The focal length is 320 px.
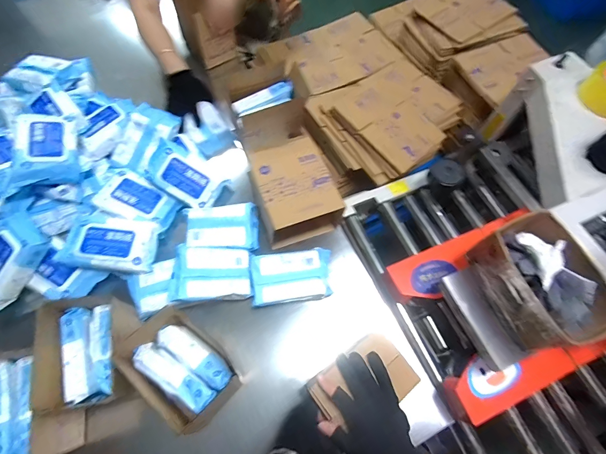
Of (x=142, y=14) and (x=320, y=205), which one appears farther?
(x=142, y=14)

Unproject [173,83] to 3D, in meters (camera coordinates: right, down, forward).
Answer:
(-0.347, -0.385, 0.855)

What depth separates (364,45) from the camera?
3.728ft

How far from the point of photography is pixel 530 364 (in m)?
0.656

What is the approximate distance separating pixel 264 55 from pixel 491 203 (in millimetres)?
835

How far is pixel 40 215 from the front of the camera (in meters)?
0.704

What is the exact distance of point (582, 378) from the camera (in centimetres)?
65.2

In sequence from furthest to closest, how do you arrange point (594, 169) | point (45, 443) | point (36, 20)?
point (36, 20) → point (594, 169) → point (45, 443)

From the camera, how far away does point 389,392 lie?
0.501 metres

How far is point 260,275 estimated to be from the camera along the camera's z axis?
0.646m

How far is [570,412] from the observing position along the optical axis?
2.048 ft

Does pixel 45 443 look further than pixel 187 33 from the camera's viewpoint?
No

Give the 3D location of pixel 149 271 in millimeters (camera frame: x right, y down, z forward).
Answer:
(-308, 90, 642)

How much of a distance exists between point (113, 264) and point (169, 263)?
10.2 cm

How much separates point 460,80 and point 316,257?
750 mm

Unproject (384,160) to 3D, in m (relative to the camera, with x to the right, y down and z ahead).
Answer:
(0.211, -0.172, 0.824)

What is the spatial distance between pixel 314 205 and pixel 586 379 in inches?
25.82

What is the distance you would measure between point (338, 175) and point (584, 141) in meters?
0.533

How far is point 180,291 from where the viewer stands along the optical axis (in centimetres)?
58.0

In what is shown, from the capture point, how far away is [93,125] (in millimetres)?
755

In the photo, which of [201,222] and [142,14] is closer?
[201,222]

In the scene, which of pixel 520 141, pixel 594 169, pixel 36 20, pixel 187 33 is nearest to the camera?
pixel 594 169

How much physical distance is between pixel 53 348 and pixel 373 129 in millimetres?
799
